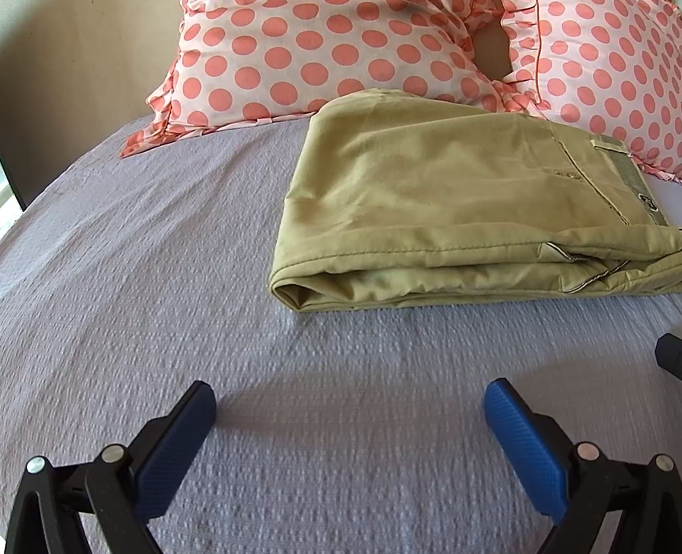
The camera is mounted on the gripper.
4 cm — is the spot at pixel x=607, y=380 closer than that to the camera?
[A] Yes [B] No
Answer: B
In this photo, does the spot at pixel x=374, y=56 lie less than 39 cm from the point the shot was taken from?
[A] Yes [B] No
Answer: A
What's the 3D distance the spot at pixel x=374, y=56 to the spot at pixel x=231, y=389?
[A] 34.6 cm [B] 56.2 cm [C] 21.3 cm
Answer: A
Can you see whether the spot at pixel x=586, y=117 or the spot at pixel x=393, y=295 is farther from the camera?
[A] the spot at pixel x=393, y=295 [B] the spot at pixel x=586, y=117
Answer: B
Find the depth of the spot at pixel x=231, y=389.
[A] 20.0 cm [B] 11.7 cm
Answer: B
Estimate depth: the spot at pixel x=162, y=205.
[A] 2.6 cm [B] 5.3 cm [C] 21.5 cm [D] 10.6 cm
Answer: C
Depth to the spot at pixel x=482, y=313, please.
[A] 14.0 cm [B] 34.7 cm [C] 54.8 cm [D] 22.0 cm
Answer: A
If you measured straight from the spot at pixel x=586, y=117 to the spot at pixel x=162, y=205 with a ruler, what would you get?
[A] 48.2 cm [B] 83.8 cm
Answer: A
